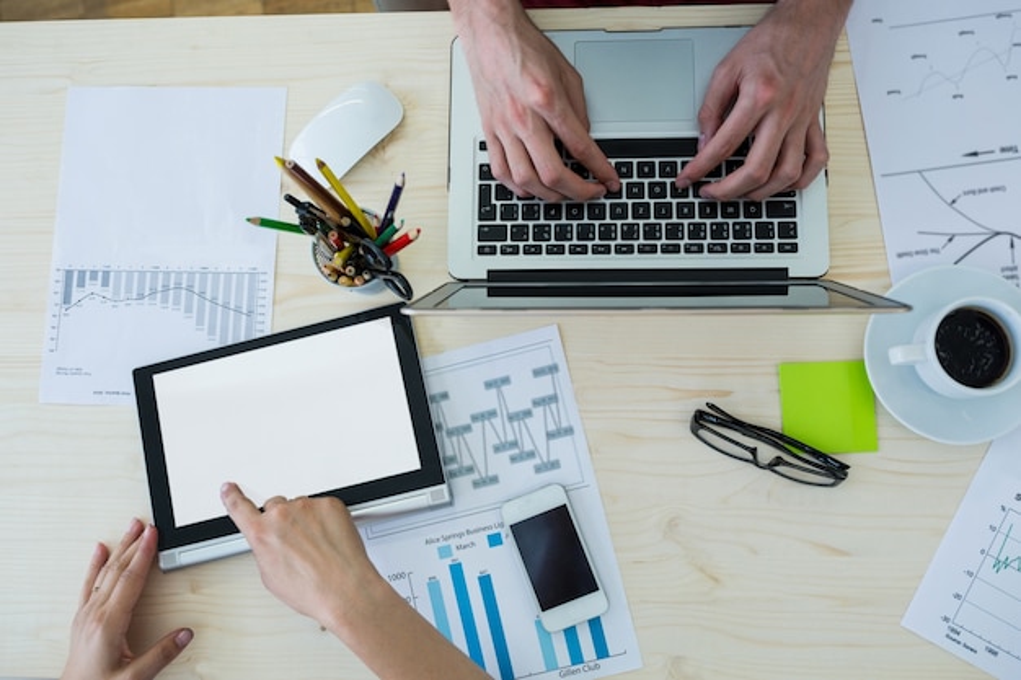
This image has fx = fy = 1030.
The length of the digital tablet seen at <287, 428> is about 246 mm.
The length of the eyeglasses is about 138 mm.
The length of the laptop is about 395 mm.
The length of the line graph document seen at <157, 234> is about 302 mm.
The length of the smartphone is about 115 mm.
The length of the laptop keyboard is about 265 mm.
